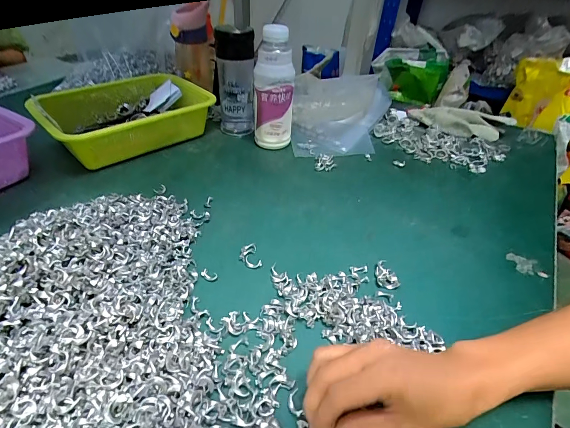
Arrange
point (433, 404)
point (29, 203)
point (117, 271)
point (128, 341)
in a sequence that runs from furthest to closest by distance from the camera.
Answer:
point (29, 203)
point (117, 271)
point (128, 341)
point (433, 404)

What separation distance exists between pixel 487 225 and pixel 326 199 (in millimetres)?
231

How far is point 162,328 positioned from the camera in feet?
1.015

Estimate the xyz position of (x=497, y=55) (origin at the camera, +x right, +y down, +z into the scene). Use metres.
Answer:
(0.947, -0.706, 1.524)

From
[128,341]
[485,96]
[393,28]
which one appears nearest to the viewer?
[128,341]

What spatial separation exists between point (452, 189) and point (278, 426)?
1.505ft

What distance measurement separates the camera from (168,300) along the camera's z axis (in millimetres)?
337

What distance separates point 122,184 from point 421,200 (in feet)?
1.493

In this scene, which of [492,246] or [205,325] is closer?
[205,325]

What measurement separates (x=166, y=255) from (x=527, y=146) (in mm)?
721

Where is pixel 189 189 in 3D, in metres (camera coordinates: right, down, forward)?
(-0.143, -0.037, 0.510)

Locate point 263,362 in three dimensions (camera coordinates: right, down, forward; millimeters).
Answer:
(-19, 131, 301)

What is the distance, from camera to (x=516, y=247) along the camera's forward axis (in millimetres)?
446

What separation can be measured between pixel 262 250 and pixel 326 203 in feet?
0.434

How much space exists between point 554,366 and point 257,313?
24.9 cm

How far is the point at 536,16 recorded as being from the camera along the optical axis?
137.5 centimetres

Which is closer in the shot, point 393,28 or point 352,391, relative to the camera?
point 352,391

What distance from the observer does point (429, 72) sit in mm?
1532

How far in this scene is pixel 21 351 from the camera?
0.895 ft

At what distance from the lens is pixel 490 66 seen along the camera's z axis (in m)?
1.552

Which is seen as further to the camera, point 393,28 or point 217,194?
point 393,28

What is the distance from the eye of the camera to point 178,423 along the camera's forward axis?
0.255 m

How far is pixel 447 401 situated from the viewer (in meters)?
0.230
